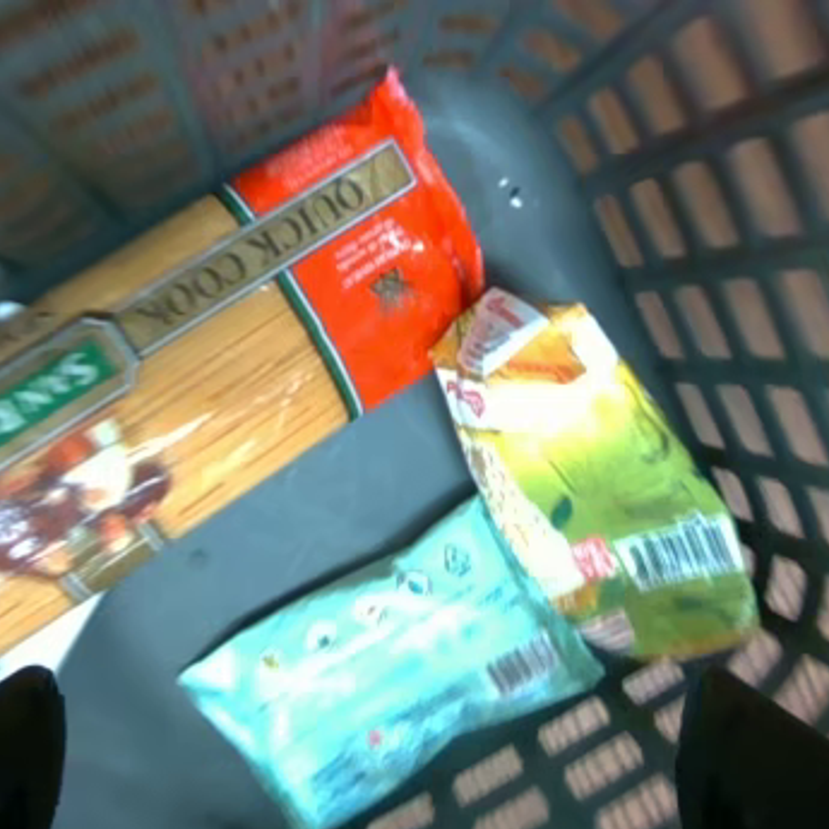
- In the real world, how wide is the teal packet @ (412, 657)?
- 7.2 cm
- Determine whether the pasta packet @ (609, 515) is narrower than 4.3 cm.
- no
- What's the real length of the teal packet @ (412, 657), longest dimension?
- 12.1 cm
